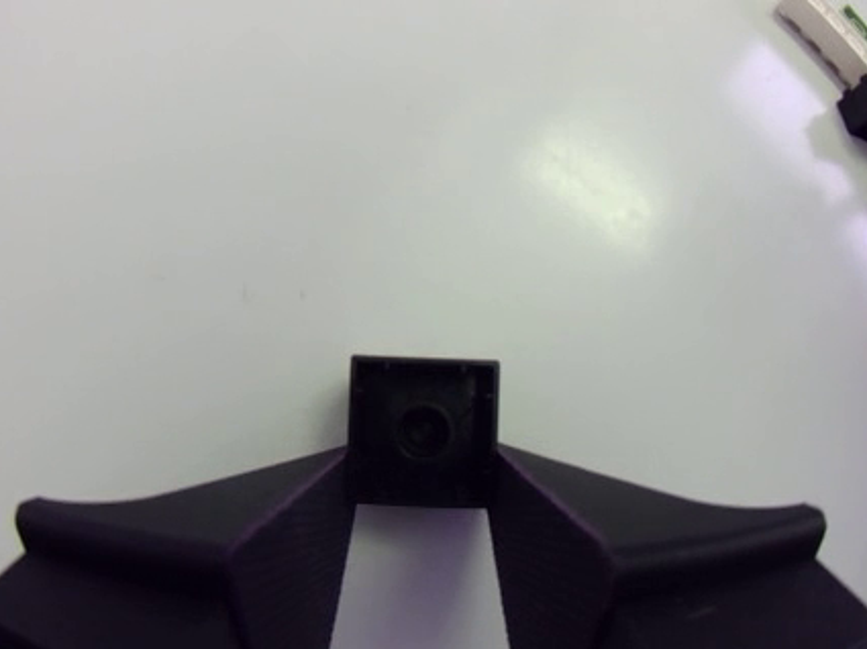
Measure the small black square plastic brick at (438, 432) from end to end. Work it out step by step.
Real size ~ 3.4 cm
Edges: (348, 429), (497, 435)
Size in pixels = sqrt((497 - 348)**2 + (435 - 429)**2) = 149 px
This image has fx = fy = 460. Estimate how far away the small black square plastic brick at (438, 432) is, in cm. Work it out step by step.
Depth = focal length * real size / size in pixels = 460 * 3.4 / 149 = 10.5 cm
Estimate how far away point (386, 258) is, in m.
0.124
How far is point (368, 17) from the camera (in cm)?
13.7
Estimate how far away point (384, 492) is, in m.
0.102
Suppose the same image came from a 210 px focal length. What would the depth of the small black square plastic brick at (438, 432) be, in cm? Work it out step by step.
Depth = focal length * real size / size in pixels = 210 * 3.4 / 149 = 4.8 cm
